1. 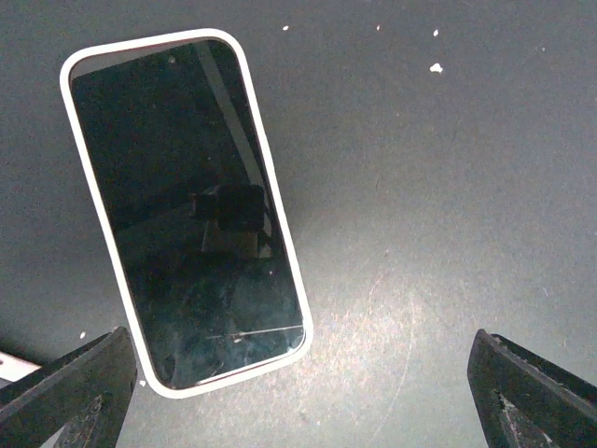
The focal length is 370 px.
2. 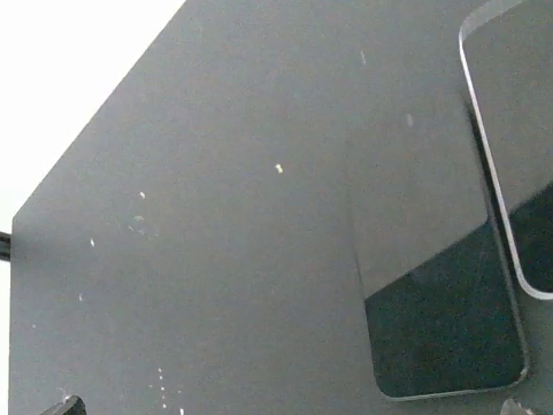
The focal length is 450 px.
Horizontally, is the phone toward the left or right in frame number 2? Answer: Right.
